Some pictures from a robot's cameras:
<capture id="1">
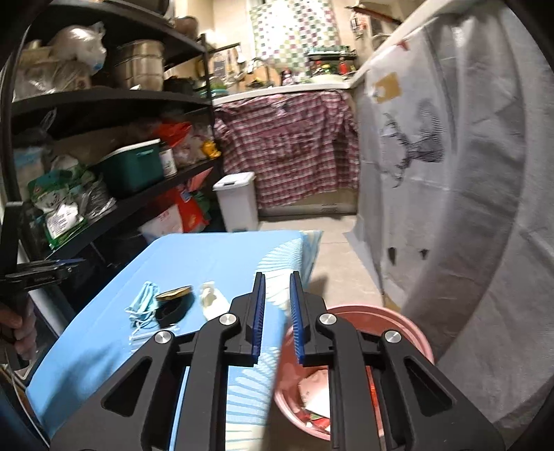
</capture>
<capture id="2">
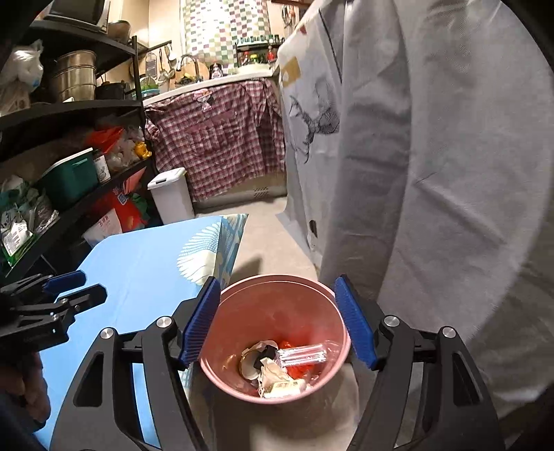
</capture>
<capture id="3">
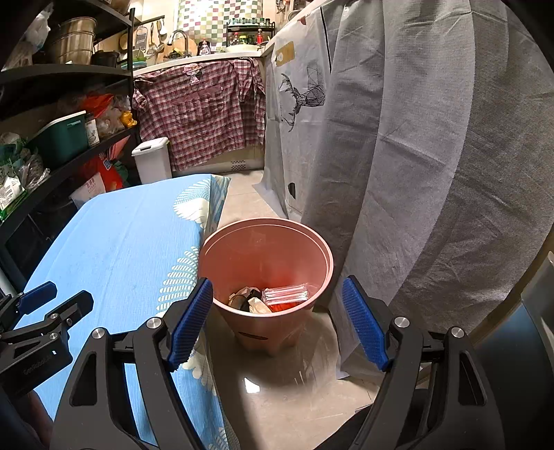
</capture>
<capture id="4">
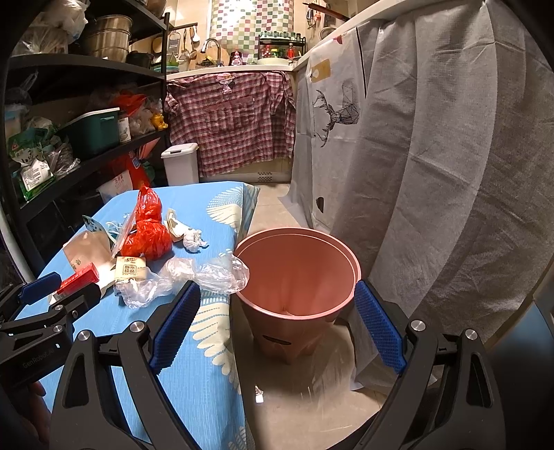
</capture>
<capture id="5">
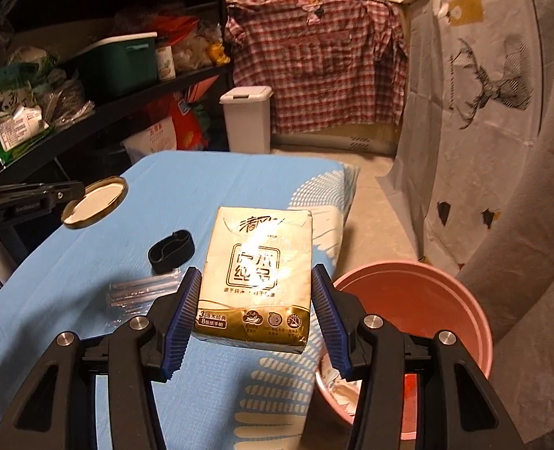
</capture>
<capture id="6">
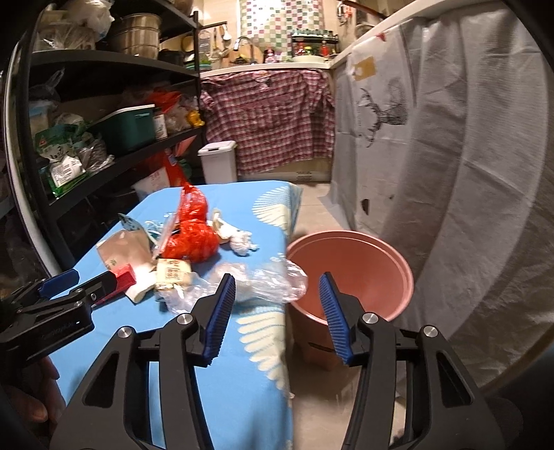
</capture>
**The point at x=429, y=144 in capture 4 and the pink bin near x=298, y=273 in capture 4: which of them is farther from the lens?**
I think the pink bin near x=298, y=273 in capture 4.

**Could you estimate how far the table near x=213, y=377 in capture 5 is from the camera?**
Its depth is about 8.1 inches.

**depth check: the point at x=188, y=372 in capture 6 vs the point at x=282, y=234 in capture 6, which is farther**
My answer is the point at x=282, y=234 in capture 6.

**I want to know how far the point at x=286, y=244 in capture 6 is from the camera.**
About 15.0 inches from the camera.

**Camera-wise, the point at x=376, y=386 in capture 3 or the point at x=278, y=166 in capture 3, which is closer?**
That's the point at x=376, y=386 in capture 3.

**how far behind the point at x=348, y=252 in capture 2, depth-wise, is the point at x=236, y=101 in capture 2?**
That's about 28.1 inches.

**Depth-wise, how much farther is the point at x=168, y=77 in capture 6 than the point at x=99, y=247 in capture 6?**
22.3 inches.

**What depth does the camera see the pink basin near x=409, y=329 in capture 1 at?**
11.1 inches or so.

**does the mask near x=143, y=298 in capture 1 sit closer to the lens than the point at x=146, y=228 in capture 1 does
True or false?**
True.

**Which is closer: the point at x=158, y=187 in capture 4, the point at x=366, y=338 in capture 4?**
It's the point at x=366, y=338 in capture 4.

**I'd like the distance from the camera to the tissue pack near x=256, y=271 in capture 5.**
Roughly 4.6 inches.

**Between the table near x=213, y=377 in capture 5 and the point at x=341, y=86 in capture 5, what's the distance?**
Roughly 46.9 inches.

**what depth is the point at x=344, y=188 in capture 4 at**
About 17.6 inches from the camera.

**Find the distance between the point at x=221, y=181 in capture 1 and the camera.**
It's 44.0 inches away.

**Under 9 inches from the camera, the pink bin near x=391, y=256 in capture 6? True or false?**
False.

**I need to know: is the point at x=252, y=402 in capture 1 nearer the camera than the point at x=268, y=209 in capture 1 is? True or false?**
True.

